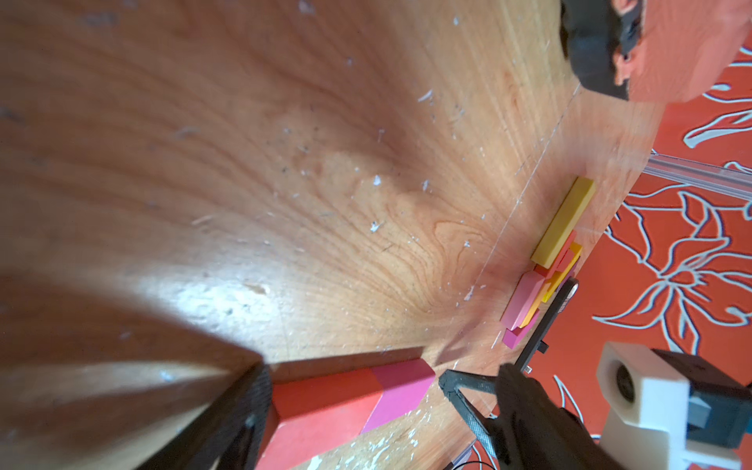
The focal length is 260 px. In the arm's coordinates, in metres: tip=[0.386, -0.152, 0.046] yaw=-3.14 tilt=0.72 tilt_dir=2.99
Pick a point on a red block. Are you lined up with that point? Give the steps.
Red block: at (325, 407)
Spot straight below the gripper: (339, 326)
Offset right in the picture ≈ -0.017 m
Offset up in the picture ≈ -0.021 m
Picture right, in the arm's axes = (cos(yaw), sin(yaw)) = (cos(-3.14), sin(-3.14)) = (-1.000, -0.002)
Picture up, in the arm's axes = (-sin(yaw), cos(yaw)) = (0.002, -1.000)
Move = offset right · picture right + offset up · picture up = -0.017 · (-1.000, -0.002) + (-0.021) · (0.002, -1.000) = (0.017, 0.021) m
New position = tip + move = (0.386, -0.152) + (0.017, 0.021) = (0.403, -0.131) m
Distance to move = √(0.017² + 0.021²) = 0.027 m
Lined up (within 0.02 m)? 0.027 ≥ 0.02, so no
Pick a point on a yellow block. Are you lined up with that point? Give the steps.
Yellow block: at (583, 188)
Spot straight below the gripper: (339, 326)
Offset right in the picture ≈ 0.263 m
Offset up in the picture ≈ -0.014 m (measured in the arm's xy plane; from this camera angle, the point appears above the landing spot)
Picture right, in the arm's axes = (cos(yaw), sin(yaw)) = (cos(-3.14), sin(-3.14)) = (-1.000, -0.002)
Picture up, in the arm's axes = (-sin(yaw), cos(yaw)) = (0.002, -1.000)
Move = offset right · picture right + offset up · picture up = 0.263 · (-1.000, -0.002) + (-0.014) · (0.002, -1.000) = (-0.263, 0.013) m
New position = tip + move = (0.386, -0.152) + (-0.263, 0.013) = (0.123, -0.139) m
Distance to move = √((-0.263)² + 0.013²) = 0.263 m
Lined up (within 0.02 m)? 0.263 ≥ 0.02, so no
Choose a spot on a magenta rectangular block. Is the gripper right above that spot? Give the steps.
Magenta rectangular block: at (531, 281)
Spot straight below the gripper: (339, 326)
Offset right in the picture ≈ 0.215 m
Offset up in the picture ≈ -0.098 m (measured in the arm's xy plane; from this camera angle, the point appears above the landing spot)
Picture right, in the arm's axes = (cos(yaw), sin(yaw)) = (cos(-3.14), sin(-3.14)) = (-1.000, -0.002)
Picture up, in the arm's axes = (-sin(yaw), cos(yaw)) = (0.002, -1.000)
Move = offset right · picture right + offset up · picture up = 0.215 · (-1.000, -0.002) + (-0.098) · (0.002, -1.000) = (-0.215, 0.098) m
New position = tip + move = (0.386, -0.152) + (-0.215, 0.098) = (0.171, -0.054) m
Distance to move = √((-0.215)² + 0.098²) = 0.236 m
Lined up (within 0.02 m)? 0.236 ≥ 0.02, so no
